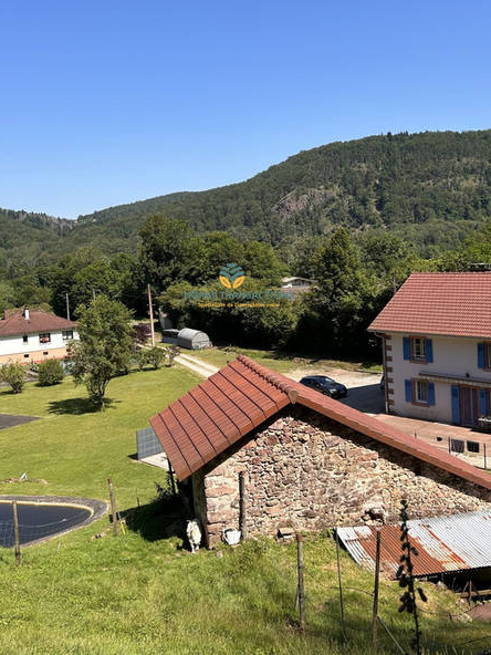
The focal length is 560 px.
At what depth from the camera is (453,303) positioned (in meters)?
26.2

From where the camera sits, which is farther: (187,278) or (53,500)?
(187,278)

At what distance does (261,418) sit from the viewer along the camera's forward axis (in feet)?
35.7

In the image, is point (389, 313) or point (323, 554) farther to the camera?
point (389, 313)

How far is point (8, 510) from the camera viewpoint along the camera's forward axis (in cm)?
1707

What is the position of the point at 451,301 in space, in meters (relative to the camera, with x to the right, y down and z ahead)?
(9.61, -1.23, 26.40)

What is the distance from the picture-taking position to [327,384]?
33.1 metres

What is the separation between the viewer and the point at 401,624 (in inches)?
342

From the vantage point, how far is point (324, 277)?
4634 cm

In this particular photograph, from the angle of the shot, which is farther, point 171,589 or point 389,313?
point 389,313

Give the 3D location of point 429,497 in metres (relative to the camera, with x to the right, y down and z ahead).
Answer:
(3.78, 3.47, 11.93)

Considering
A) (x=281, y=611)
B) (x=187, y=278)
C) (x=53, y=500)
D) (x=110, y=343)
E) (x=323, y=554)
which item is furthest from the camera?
(x=187, y=278)

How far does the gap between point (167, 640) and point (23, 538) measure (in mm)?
8221

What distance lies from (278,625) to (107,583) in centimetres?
338

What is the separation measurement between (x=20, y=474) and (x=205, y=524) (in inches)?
550

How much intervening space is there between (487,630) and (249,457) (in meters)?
4.74

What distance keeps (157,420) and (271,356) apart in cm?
3458

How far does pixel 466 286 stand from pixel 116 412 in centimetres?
2125

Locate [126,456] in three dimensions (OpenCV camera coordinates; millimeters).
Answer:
(-5099, 5493, 24608)

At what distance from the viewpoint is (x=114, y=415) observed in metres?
34.0

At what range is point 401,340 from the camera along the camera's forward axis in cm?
2714

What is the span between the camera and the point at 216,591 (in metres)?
9.60

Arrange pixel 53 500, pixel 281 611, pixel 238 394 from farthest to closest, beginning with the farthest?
pixel 53 500, pixel 238 394, pixel 281 611
